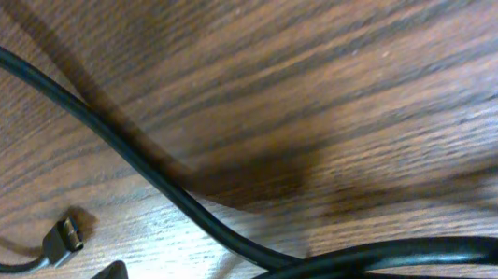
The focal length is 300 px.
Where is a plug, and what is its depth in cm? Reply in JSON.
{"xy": [63, 243], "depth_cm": 12.8}
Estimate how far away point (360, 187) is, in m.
0.078
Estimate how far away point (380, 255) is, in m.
0.069
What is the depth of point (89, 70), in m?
0.097
